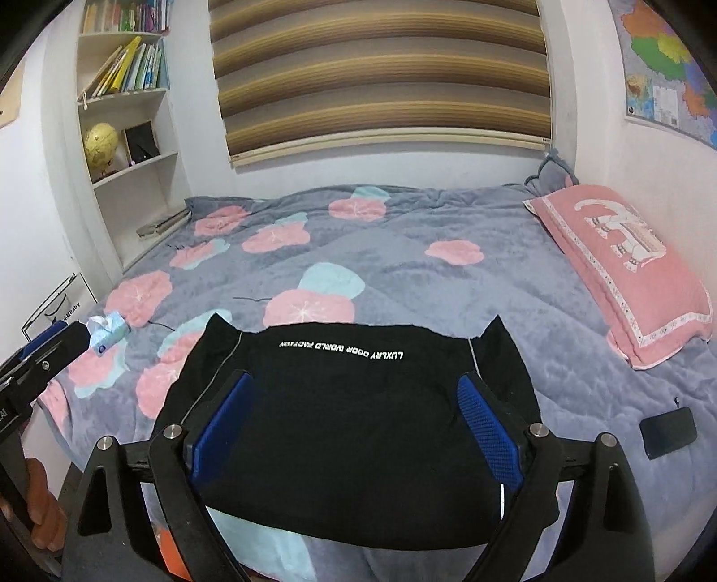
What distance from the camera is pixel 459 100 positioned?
83.7 cm

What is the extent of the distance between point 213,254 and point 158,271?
0.253 m

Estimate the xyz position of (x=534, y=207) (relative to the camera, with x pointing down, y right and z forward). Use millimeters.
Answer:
(-339, 663, 835)

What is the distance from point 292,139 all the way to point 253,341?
1.005 m

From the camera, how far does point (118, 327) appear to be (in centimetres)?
57.4

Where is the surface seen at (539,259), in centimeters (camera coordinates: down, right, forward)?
(-10.6, 50.8, 64.2)

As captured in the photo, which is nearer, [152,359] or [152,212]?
[152,359]

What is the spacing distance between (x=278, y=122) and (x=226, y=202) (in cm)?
51.7

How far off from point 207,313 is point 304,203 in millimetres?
706

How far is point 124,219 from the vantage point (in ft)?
3.236

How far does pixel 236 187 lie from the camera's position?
4.155 ft

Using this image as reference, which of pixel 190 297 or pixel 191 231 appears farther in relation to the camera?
pixel 191 231

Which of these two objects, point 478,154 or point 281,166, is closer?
point 478,154

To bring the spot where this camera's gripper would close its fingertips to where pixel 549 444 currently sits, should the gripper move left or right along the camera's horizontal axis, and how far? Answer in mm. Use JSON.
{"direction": "right", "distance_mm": 57}

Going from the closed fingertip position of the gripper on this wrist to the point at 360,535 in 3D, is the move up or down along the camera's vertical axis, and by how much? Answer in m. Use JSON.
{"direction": "down", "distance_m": 0.196}

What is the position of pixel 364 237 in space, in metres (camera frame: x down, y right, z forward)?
(-0.184, 0.025, 0.829)

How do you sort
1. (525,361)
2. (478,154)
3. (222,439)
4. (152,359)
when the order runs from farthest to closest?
1. (478,154)
2. (152,359)
3. (525,361)
4. (222,439)

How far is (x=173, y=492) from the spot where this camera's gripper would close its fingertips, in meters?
0.098

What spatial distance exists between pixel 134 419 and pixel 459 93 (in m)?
1.410

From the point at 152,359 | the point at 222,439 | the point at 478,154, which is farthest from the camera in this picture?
the point at 478,154

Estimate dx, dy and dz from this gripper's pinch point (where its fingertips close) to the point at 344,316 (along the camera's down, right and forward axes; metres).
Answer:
(0.000, -0.024, 0.429)

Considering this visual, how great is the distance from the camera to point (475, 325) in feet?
1.624

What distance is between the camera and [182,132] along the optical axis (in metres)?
1.069

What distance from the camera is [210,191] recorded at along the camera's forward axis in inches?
50.87

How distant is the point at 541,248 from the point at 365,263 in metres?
0.537

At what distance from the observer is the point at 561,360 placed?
1.242ft

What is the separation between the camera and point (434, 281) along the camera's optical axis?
2.037 feet
